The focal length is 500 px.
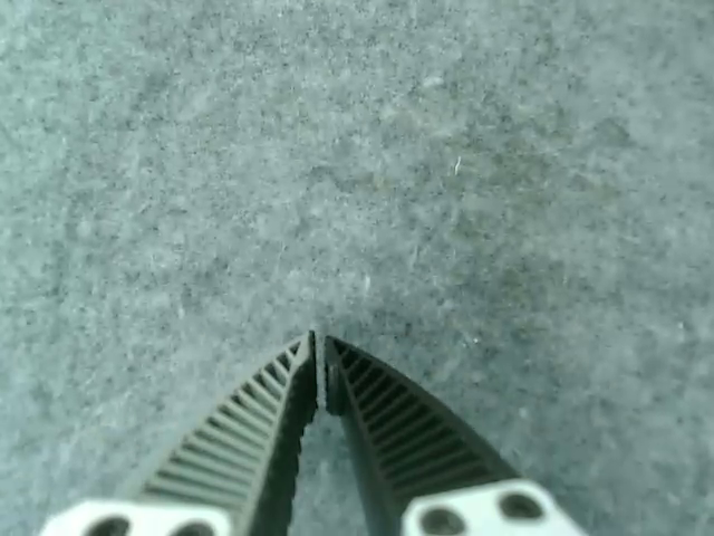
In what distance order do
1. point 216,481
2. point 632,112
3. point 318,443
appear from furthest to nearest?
1. point 632,112
2. point 318,443
3. point 216,481

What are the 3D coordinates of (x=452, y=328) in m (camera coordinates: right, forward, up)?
(0.028, 0.146, -0.018)

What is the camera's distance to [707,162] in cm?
16.2

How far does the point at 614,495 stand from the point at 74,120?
0.19 m

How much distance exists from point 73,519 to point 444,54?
0.16 meters

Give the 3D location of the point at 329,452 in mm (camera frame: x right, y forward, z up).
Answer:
(-7, 137, -50)

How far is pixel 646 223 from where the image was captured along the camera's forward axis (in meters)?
0.16

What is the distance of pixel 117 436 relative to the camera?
0.449 feet

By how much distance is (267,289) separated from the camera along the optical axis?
148mm

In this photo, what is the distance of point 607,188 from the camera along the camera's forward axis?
0.520ft

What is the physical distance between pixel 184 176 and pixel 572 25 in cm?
14.0

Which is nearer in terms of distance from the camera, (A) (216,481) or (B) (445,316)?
(A) (216,481)

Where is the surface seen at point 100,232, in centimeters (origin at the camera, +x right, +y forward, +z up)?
(-7.6, 15.1, 1.0)

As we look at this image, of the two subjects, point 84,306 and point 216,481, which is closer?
point 216,481

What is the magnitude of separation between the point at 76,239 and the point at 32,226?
14 mm

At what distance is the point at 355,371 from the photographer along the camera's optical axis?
0.378 feet

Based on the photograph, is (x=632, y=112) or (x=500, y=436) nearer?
(x=500, y=436)

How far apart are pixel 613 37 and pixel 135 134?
0.532 ft

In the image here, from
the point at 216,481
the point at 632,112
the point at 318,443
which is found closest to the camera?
the point at 216,481

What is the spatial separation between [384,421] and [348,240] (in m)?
0.07

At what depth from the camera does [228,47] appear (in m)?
0.17

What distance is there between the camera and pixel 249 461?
0.09 metres

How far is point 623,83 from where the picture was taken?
168mm
